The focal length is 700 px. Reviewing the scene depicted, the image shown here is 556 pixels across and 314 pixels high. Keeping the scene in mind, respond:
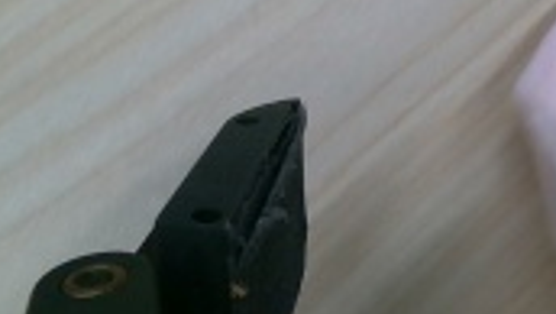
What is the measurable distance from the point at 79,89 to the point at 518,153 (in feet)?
0.267

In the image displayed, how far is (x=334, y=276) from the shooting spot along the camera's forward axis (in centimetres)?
12.3

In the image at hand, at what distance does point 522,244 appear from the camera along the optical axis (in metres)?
0.120

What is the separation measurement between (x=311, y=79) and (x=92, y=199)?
4.4 centimetres

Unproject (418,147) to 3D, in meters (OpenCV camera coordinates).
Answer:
(0.026, -0.002, 0.127)

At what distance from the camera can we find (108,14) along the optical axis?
0.139 m

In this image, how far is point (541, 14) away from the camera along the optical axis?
0.426ft

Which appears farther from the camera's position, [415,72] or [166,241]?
[415,72]

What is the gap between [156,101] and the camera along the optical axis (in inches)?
5.28

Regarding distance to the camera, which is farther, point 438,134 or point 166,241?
point 438,134

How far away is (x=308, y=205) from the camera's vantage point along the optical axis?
0.126 meters

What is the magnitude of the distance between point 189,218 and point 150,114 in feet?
0.207

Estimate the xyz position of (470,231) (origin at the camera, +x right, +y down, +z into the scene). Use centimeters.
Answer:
(3.4, 1.3, 12.2)

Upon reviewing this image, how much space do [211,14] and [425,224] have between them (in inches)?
2.24

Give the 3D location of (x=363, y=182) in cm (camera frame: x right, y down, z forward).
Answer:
(1.6, 0.5, 12.6)

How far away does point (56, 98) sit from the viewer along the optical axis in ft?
0.447

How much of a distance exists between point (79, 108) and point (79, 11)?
0.063ft

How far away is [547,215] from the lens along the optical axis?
0.121 meters

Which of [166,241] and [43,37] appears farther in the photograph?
[43,37]

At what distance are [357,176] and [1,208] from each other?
62 millimetres

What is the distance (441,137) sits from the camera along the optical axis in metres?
0.126
